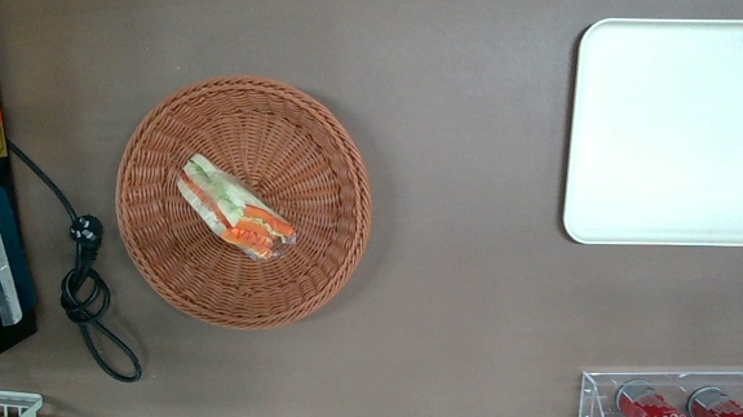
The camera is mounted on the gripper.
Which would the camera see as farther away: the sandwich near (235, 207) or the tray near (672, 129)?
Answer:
The tray is farther.
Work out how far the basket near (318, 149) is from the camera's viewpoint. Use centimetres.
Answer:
It's roughly 59.8 centimetres from the lens.
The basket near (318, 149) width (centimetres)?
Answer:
roughly 29.5 centimetres
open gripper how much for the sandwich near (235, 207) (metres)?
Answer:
I'd estimate 0.057 metres.
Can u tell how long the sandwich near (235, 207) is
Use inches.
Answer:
5.9 inches end to end.
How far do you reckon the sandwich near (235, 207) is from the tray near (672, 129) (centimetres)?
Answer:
Around 52.1 centimetres, point to point.
